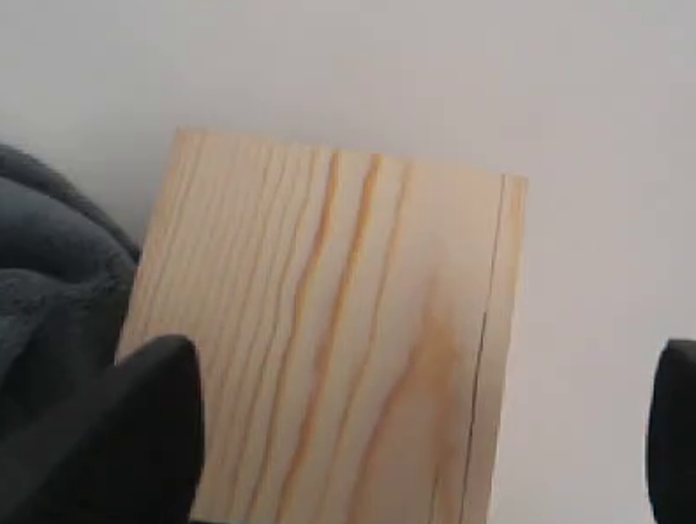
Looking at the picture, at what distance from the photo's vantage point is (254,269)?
0.566ft

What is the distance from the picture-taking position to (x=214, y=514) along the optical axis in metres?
0.16

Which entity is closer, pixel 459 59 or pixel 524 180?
pixel 524 180

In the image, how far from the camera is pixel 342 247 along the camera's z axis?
171 millimetres

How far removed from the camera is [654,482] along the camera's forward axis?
0.12 m

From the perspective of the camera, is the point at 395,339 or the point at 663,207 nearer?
the point at 395,339

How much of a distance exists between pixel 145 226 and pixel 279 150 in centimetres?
10.9

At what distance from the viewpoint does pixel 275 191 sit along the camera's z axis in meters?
0.18

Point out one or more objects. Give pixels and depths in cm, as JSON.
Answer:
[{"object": "cube", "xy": [330, 341], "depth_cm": 16.7}]

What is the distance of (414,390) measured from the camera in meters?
0.16

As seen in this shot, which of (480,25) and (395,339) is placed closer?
(395,339)

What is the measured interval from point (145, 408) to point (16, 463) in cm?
1.9

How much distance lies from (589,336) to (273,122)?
117 mm

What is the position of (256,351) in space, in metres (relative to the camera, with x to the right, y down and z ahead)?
(-0.017, 0.017, 0.168)

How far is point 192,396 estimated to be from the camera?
0.12m

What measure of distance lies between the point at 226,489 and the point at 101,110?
6.43 inches

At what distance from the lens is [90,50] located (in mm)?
292

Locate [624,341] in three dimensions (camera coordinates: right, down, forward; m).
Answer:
(0.079, 0.023, 0.244)
